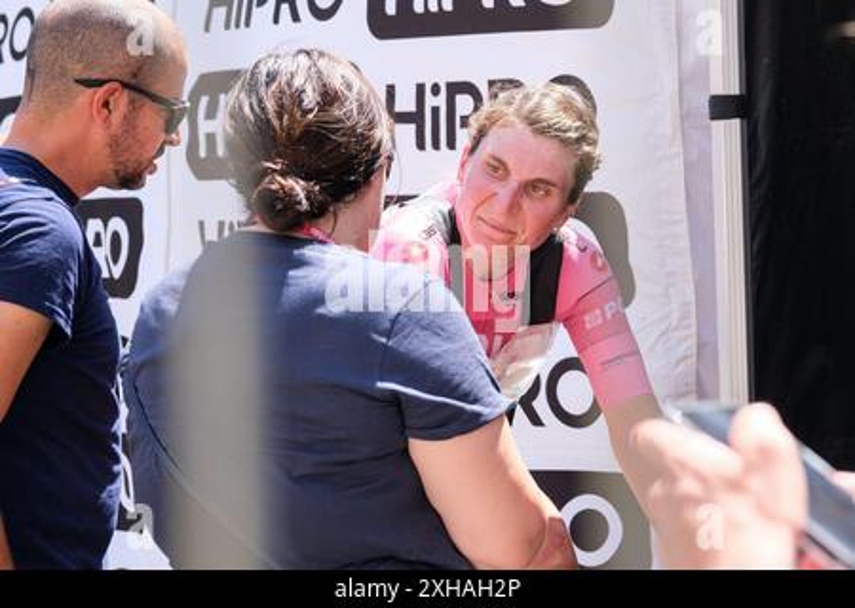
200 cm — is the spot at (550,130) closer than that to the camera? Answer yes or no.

No

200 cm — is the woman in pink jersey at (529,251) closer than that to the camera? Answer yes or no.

No

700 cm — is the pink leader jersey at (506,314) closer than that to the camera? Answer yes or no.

Yes

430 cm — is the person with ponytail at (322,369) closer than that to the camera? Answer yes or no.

Yes

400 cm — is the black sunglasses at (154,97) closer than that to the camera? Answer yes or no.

Yes

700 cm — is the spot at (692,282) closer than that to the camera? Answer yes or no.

Yes

